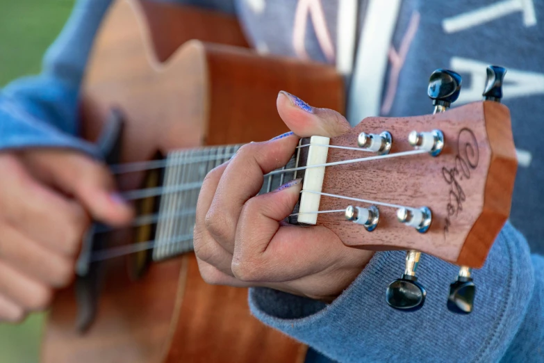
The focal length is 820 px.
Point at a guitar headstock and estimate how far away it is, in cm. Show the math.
Position in the image: (426, 183)
Edge pixels: (353, 246), (507, 108)
Apparent size = sqrt((507 - 353)^2 + (246 - 108)^2) = 207 px
True size ≈ 8.4 cm
Depth = focal length * true size / apparent size = 820 * 8.4 / 207 = 33.3 cm
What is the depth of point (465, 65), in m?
0.49
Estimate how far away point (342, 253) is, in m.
0.37
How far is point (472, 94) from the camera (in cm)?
49.0
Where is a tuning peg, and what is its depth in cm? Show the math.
Position in the image: (407, 287)
Edge pixels: (402, 310), (415, 251)
Apparent size = sqrt((415 - 402)^2 + (310 - 251)^2) = 60 px
True size ≈ 2.5 cm
Depth = focal length * true size / apparent size = 820 * 2.5 / 60 = 34.2 cm
